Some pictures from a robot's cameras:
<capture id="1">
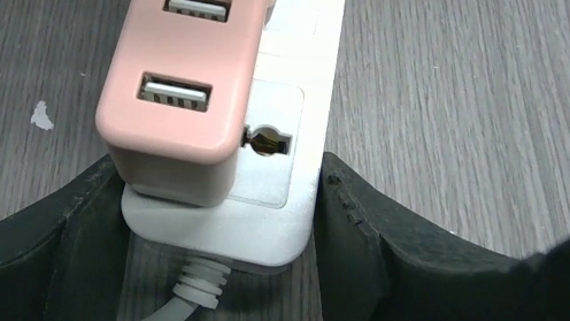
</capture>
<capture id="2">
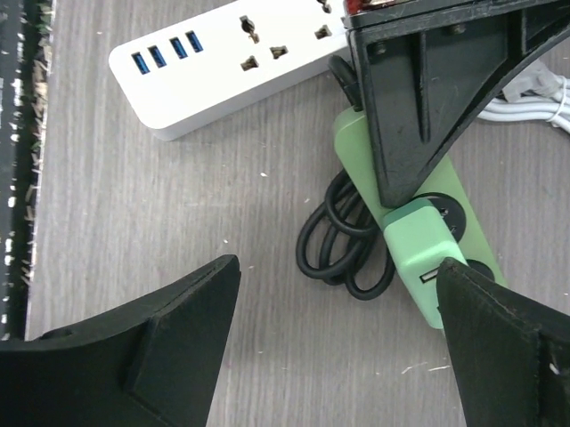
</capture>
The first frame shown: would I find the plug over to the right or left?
left
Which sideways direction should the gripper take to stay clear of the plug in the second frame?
left
